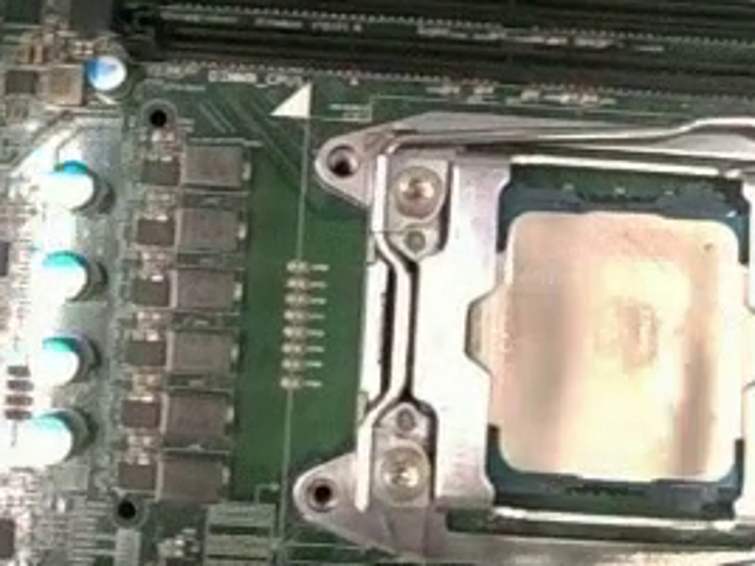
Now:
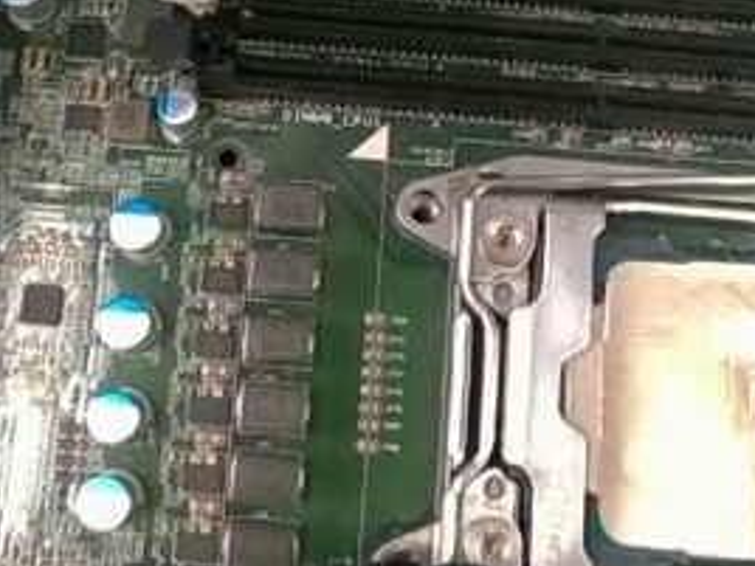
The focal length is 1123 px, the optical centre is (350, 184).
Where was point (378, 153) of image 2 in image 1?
[300, 110]
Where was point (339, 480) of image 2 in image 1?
[265, 414]
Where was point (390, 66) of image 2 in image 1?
[310, 27]
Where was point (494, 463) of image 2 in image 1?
[405, 398]
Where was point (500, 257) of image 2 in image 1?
[410, 209]
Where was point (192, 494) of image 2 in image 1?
[132, 429]
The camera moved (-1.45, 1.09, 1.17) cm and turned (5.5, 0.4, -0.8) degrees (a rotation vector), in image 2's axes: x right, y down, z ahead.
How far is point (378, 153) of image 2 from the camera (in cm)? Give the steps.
Same point in image 1: (300, 110)
Lens distortion: small
With the camera's turn undone = (300, 110) rotated by (-5.5, -0.4, 0.8) degrees = (293, 217)
Parallax in x = 293 - 378 = -85 px
Pixels from centre = 293 - 350 = -57 px
Depth = (focal length · move right - pixels from centre · move ahead) / parallax = (1123 · (-1.45) - (-57) · 1.17) / (-85) = (-1628.35 - (-66.69)) / (-85) = -1561.66 / (-85) = 18.4 cm
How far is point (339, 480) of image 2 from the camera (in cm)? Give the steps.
Same point in image 1: (265, 414)
Lens distortion: small
With the camera's turn undone = (265, 414) rotated by (-5.5, -0.4, 0.8) degrees = (251, 528)
Parallax in x = 251 - 339 = -88 px
Pixels from centre = 251 - 350 = -99 px
Depth = (focal length · move right - pixels from centre · move ahead) / parallax = (1123 · (-1.45) - (-99) · 1.17) / (-88) = (-1628.35 - (-115.83)) / (-88) = -1512.52 / (-88) = 17.2 cm
